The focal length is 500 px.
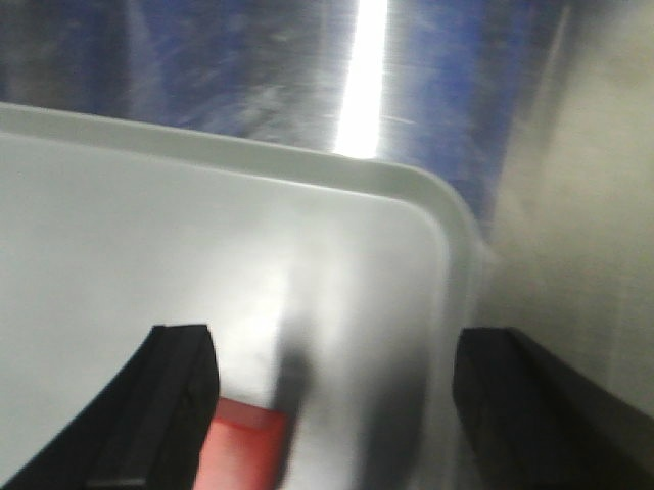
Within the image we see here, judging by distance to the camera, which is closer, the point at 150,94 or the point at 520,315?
the point at 520,315

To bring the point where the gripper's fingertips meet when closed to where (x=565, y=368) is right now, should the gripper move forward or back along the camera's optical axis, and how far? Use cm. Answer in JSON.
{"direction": "back", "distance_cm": 2.4}

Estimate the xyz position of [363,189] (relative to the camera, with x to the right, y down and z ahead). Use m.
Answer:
(0.016, -0.015, 0.202)

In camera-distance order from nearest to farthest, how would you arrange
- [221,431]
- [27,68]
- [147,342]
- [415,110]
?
[147,342] → [221,431] → [415,110] → [27,68]

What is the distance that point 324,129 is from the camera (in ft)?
0.720

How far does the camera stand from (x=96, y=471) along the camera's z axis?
75 millimetres

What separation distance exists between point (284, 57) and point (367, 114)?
4.7 centimetres

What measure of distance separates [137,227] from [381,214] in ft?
0.336

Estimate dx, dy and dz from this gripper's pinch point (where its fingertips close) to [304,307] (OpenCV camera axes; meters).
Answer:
(-0.008, 0.001, 0.079)

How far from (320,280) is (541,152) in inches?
4.04

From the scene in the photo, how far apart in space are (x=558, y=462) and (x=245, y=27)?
0.699 feet

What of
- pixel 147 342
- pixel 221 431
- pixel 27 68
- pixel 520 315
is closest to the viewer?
pixel 147 342

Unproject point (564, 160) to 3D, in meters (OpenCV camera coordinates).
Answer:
(0.096, -0.027, 0.203)

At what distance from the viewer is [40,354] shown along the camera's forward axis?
0.210m

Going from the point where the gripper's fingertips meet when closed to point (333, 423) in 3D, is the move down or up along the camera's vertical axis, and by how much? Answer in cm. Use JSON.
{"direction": "down", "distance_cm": 4.3}

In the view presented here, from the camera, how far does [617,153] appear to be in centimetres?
20.1

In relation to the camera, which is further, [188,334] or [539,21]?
[539,21]

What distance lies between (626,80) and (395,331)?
5.44 inches

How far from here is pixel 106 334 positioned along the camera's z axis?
208mm

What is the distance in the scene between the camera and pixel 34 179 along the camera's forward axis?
0.225 meters

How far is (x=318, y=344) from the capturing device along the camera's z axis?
0.196 metres

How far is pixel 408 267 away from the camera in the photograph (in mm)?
198

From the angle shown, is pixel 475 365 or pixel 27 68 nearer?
pixel 475 365

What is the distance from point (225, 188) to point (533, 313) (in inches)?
5.17

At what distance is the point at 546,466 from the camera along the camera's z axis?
3.47 inches

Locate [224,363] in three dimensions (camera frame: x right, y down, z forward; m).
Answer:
(-0.039, 0.053, 0.199)

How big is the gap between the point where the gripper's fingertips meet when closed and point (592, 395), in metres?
0.056
